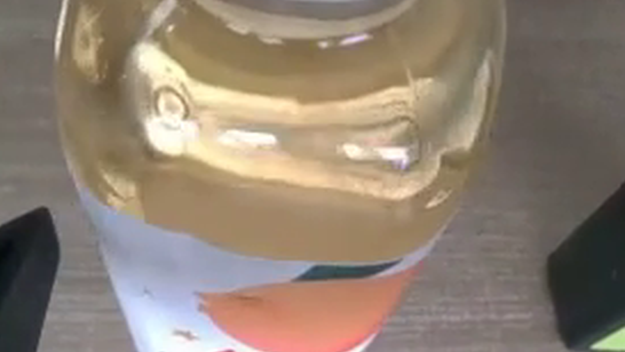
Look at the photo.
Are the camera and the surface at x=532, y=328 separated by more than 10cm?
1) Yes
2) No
1
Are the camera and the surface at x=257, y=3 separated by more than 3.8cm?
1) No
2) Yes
2
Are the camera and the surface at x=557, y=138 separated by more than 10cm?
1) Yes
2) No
1
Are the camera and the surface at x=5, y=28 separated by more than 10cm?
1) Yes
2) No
1
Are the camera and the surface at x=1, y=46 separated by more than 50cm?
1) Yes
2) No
2
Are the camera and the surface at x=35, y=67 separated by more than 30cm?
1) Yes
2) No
2
